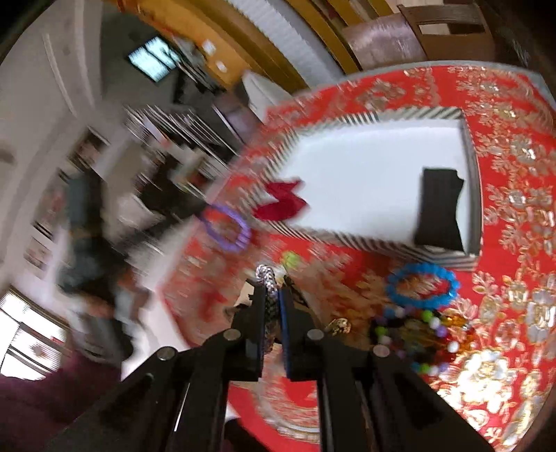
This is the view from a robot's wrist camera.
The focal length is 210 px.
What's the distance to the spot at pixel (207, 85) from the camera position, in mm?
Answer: 2982 millimetres.
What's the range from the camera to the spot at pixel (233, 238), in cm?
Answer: 39.7 centimetres.
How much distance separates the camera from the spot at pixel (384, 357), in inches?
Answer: 2.4 inches.
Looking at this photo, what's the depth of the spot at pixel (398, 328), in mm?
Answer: 139 millimetres.
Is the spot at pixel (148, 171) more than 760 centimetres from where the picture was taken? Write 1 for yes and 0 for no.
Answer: 0
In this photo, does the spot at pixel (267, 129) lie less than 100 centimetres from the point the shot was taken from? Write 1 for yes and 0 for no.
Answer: 1
